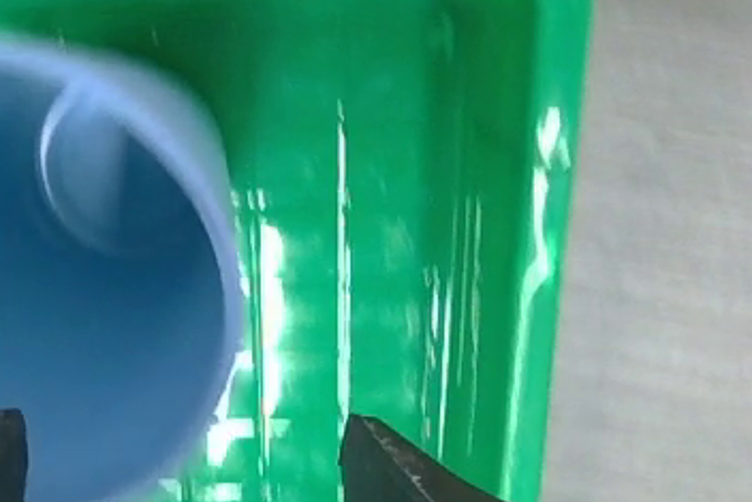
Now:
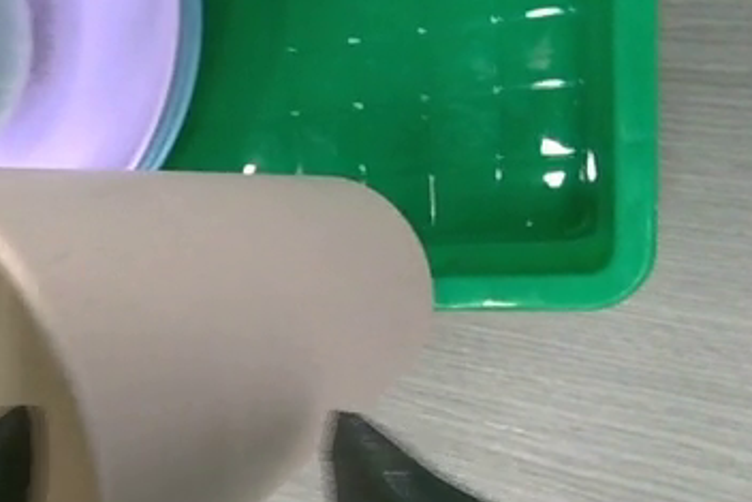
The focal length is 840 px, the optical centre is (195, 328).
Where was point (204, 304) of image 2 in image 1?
out of view
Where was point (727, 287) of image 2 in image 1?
out of view
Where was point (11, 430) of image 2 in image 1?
on the gripper
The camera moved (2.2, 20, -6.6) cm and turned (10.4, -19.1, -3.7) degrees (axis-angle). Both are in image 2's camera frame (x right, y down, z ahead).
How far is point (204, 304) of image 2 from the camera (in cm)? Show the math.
Same point in image 1: out of view, so can't triangulate
Depth by eye ~ 13.4 cm
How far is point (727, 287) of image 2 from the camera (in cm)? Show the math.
Same point in image 1: out of view, so can't triangulate
Depth by eye ~ 29.0 cm
